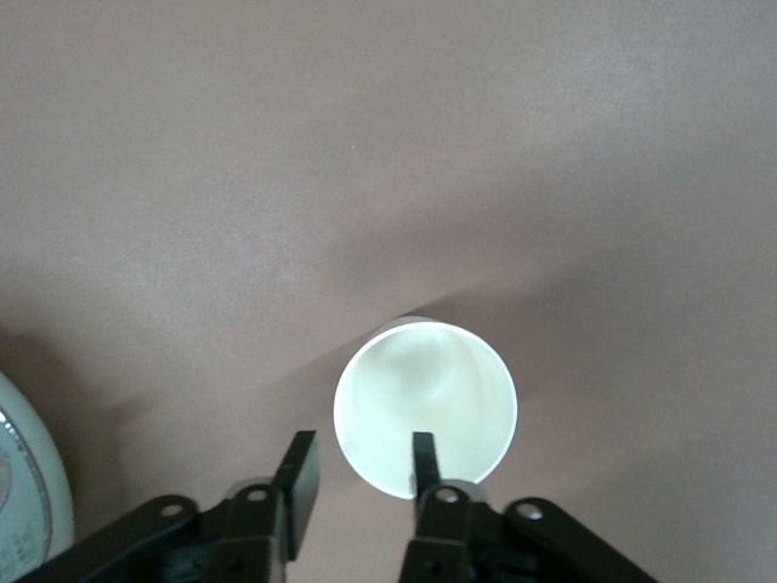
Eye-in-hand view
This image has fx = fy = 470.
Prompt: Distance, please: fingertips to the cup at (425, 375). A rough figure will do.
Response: 0.12 meters

